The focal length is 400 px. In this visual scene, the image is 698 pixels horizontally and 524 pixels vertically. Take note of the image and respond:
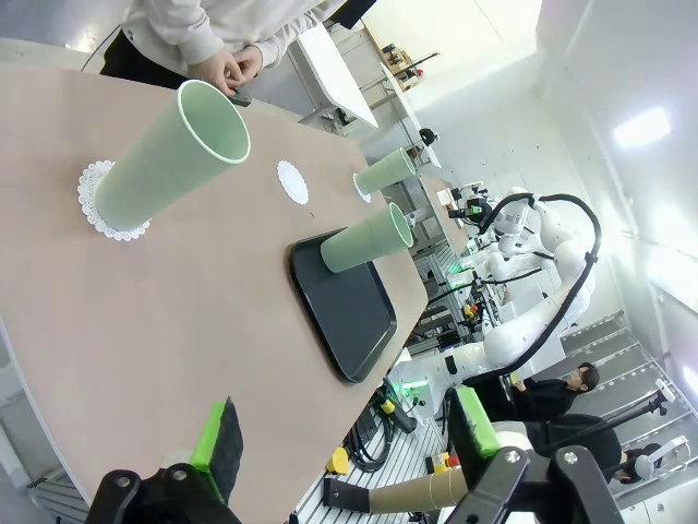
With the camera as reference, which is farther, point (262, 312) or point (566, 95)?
point (566, 95)

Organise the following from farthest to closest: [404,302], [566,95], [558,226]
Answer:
[566,95]
[558,226]
[404,302]

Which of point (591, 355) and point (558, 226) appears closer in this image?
point (558, 226)

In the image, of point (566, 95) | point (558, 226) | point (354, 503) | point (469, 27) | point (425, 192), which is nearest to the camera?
point (354, 503)

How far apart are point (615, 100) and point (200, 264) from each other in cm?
335.2

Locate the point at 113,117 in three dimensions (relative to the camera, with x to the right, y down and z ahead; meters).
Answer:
(-0.285, -0.180, 0.394)

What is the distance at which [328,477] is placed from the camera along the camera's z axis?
71.1cm

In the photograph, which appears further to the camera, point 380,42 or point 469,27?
point 380,42

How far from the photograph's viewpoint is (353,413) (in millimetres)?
635

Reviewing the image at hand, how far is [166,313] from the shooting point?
38.2 centimetres

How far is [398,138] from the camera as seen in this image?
13.706 ft

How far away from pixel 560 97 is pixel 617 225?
5.387 ft

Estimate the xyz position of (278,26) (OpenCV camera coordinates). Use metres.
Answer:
(-0.150, -0.505, 0.716)

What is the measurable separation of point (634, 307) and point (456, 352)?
4.895 metres

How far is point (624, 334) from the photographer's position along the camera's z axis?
4.874m

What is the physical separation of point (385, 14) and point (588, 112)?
2.958m

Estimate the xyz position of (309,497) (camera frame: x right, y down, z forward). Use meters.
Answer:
(-0.076, 0.429, 0.650)

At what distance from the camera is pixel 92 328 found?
0.977 ft

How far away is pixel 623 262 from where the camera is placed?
427.3 cm

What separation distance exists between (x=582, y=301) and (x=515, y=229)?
0.451m

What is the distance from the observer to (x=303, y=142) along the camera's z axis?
2.866 ft

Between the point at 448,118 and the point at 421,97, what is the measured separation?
30.36 inches

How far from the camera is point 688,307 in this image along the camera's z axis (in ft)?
8.889
